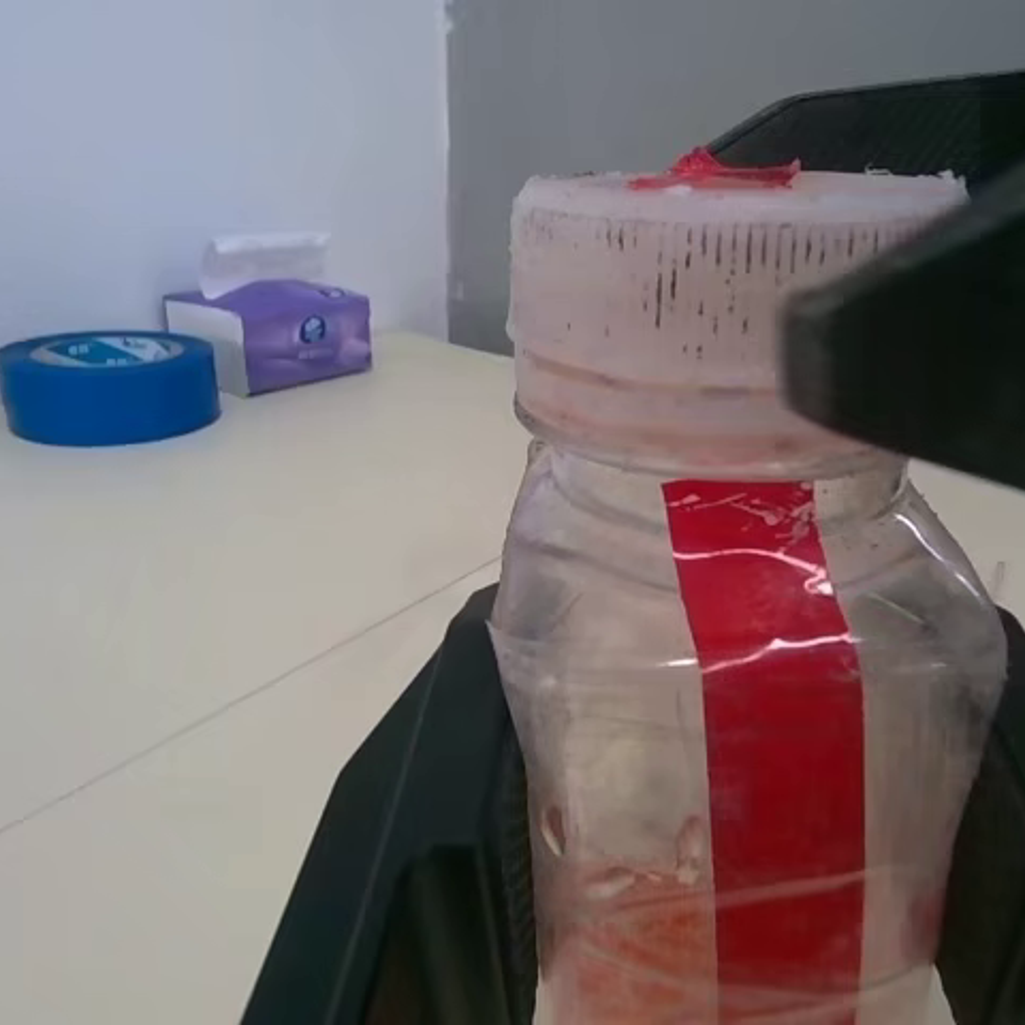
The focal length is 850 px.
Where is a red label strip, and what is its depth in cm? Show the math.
Location: (769, 628)
Edge pixels: (707, 751), (864, 734)
Apparent size = sqrt((864 - 707)^2 + (751 - 734)^2) = 158 px
Actual size: about 1.1 cm
Depth = focal length * actual size / apparent size = 850 * 1.1 / 158 = 5.9 cm
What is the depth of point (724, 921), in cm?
6.4
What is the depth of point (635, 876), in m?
0.06
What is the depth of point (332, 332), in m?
0.64
